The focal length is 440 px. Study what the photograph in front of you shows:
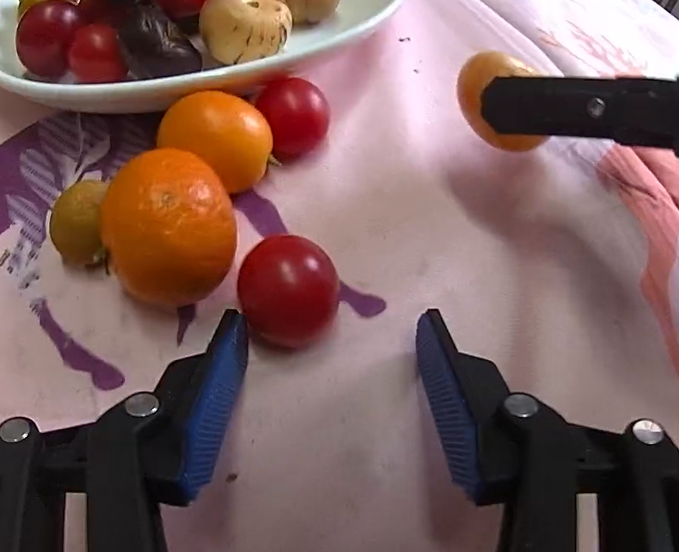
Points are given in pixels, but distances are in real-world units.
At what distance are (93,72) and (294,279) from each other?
134 millimetres

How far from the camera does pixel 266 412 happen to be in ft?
0.395

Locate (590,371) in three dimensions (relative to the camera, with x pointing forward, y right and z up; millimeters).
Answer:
(127, 82, -34)

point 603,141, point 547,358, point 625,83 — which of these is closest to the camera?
point 625,83

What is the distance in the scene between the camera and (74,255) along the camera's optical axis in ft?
0.415

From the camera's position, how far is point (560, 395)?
0.405 feet

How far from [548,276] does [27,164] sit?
218 millimetres

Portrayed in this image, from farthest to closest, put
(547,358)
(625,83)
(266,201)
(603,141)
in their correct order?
1. (603,141)
2. (266,201)
3. (547,358)
4. (625,83)

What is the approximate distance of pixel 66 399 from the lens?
4.50 inches

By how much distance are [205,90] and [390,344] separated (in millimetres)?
107

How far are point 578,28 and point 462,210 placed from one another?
214mm

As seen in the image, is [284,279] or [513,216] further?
[513,216]

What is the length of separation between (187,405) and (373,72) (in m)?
0.176

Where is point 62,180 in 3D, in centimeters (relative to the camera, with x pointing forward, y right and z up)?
(15.5, -11.5, 3.6)

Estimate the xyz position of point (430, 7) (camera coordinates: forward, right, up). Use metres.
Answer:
(0.239, 0.060, 0.168)

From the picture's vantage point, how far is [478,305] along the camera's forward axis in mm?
140

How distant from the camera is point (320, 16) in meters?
0.199

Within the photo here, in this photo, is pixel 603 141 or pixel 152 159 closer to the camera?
pixel 152 159

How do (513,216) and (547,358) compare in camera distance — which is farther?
(513,216)

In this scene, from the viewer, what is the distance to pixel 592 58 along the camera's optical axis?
0.747 ft

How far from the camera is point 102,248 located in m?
0.129

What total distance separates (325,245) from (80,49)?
0.138 metres

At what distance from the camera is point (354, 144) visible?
173mm
